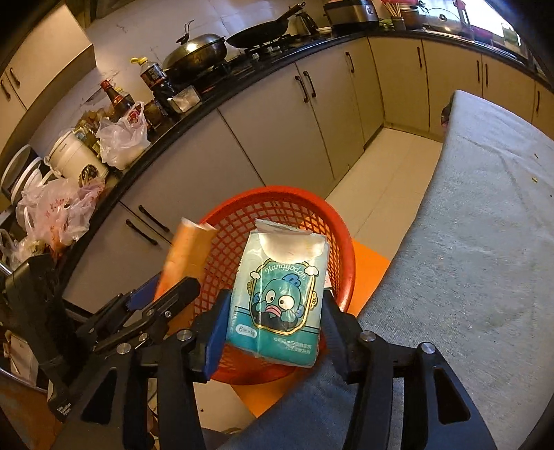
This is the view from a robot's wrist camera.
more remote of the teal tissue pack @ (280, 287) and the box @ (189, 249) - The box
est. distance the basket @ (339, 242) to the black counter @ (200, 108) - 56 centimetres
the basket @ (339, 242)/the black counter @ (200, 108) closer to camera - The basket
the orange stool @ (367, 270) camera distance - 30 centimetres
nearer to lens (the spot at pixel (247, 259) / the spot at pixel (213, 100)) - The spot at pixel (247, 259)
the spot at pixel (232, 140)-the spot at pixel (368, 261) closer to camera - The spot at pixel (368, 261)
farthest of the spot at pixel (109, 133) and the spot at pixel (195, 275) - The spot at pixel (109, 133)
